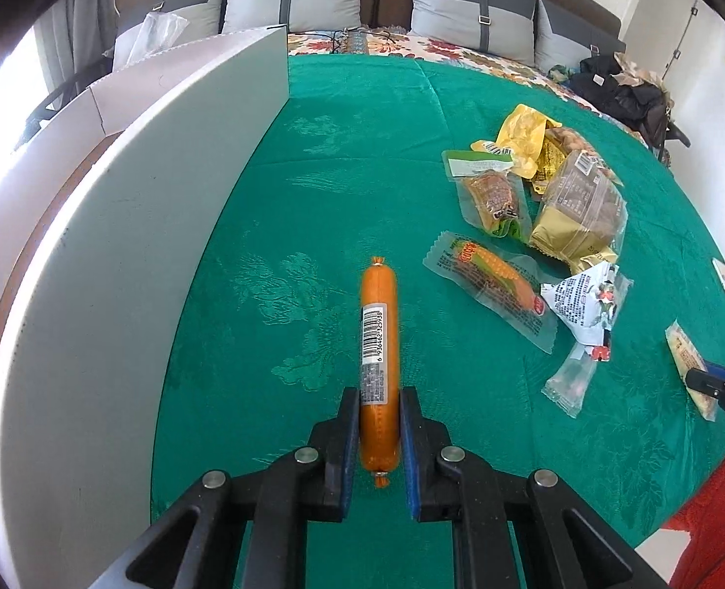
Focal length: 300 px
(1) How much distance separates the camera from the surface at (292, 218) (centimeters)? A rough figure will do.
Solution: 20 cm
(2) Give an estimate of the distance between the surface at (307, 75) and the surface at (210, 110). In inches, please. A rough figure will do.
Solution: 11 in
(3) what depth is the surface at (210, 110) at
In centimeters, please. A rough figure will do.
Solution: 15 cm
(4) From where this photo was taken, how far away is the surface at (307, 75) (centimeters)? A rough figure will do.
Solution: 35 cm
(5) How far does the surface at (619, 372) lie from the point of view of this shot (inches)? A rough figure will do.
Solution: 6 in
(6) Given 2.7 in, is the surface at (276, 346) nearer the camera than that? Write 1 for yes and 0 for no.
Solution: 0
